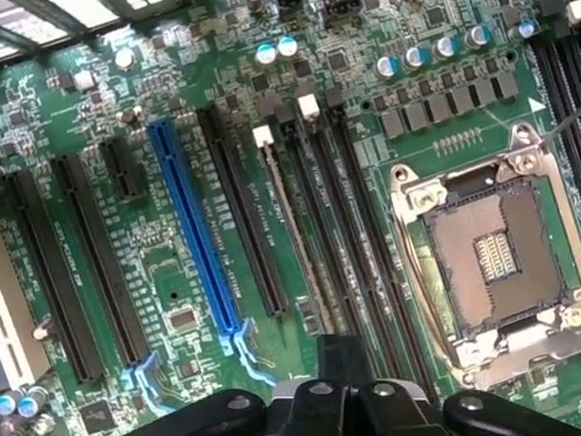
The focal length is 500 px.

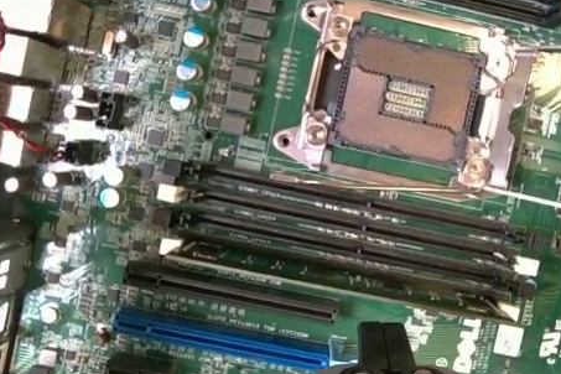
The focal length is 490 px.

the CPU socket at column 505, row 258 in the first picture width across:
0.079 m.
